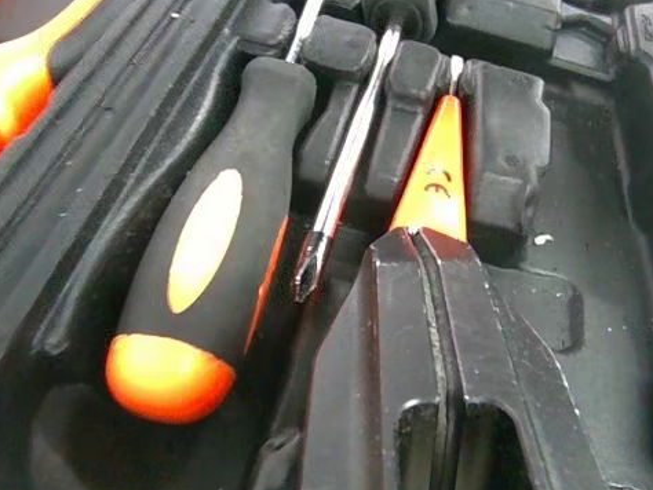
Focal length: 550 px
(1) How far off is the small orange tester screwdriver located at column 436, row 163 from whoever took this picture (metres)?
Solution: 0.120 metres
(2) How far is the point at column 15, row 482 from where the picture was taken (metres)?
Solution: 0.079 metres
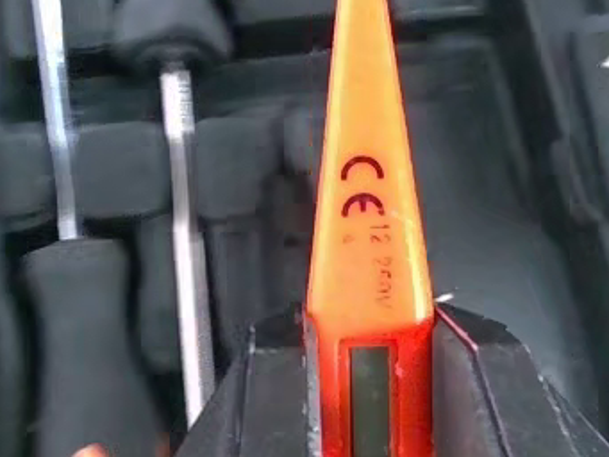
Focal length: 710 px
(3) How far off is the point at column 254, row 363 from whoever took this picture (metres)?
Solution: 0.078 metres
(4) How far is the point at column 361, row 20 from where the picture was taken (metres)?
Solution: 0.099 metres
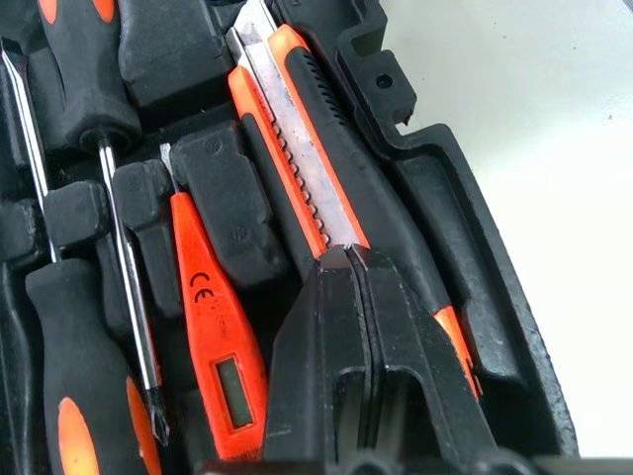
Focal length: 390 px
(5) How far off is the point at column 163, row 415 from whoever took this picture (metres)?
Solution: 0.104 metres
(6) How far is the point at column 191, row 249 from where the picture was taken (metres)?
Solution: 0.111 metres
